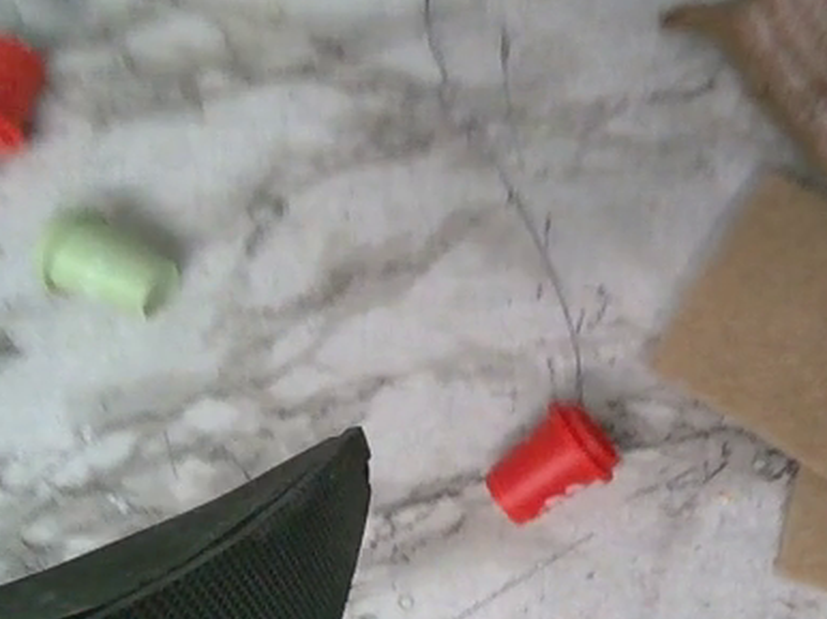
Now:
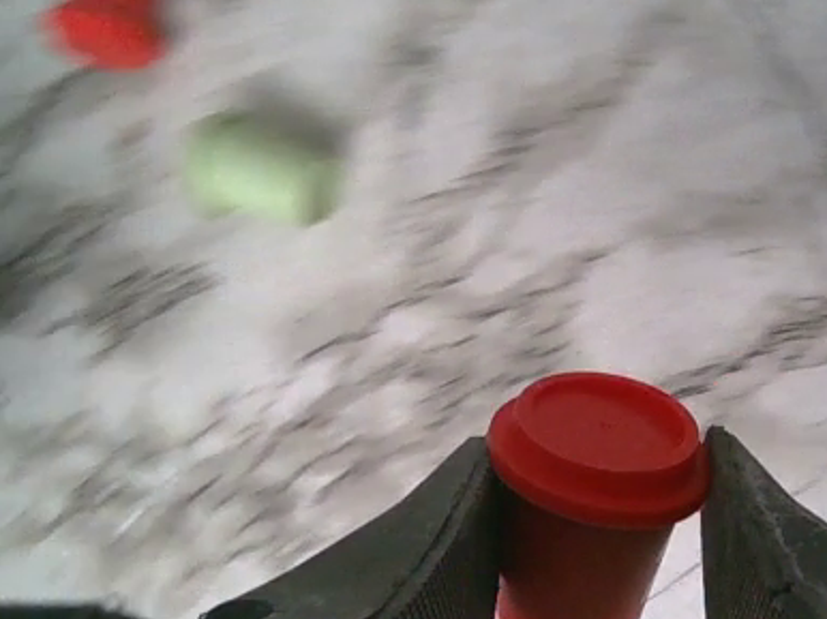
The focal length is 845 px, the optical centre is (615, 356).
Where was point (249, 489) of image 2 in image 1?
[14, 542]
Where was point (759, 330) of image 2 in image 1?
[506, 453]
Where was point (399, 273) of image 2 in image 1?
[217, 368]
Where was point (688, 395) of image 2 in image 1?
[445, 496]
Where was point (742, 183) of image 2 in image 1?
[508, 343]
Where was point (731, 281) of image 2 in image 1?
[490, 413]
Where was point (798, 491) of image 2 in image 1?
[521, 578]
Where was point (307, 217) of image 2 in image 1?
[142, 308]
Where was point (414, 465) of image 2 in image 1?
hidden
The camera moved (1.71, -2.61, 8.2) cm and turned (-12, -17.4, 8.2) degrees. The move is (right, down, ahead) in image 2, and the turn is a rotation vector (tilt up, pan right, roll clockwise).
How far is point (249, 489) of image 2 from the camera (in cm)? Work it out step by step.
Same point in image 1: (14, 542)
Lens distortion: too large to triangulate
Depth ≈ 31.0 cm
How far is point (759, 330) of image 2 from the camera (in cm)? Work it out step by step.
Same point in image 1: (506, 453)
Lens distortion: small
Without the rotation = (506, 453) rotated by (12, 17.4, -8.2) degrees = (767, 271)
Shift in y = 271 - 330 = -59 px
Pixels from centre = 271 - 356 = -85 px
Depth = (focal length · move down - pixels from centre · move ahead) / shift = (845 · (-2.61) - (-85) · 8.2) / (-59) = (-2205.45 - (-697)) / (-59) = -1508.45 / (-59) = 25.6 cm
